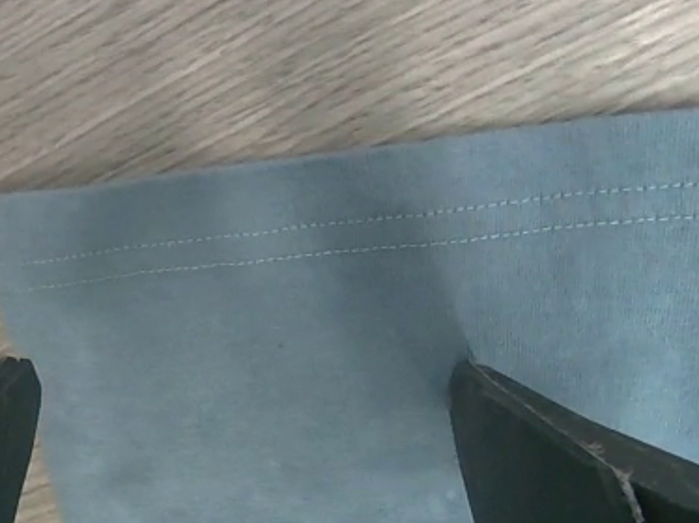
Looking through the camera, the spot at (501, 460) is about 12.2 centimetres away.
In this image, the depth of the spot at (154, 447) is roughly 17.0 centimetres.
In camera coordinates, the spot at (182, 8) has a depth of 15.0 centimetres.
Comparing the spot at (113, 507) and the spot at (556, 23), the smaller distance from the camera belongs to the spot at (556, 23).
